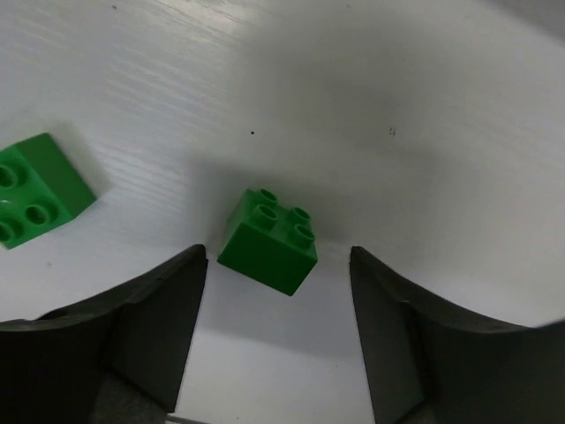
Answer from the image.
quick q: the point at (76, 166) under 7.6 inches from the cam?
Yes

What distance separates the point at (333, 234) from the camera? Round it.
6 inches

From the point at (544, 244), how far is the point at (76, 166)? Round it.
8 inches

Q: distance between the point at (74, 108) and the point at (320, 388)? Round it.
7 inches

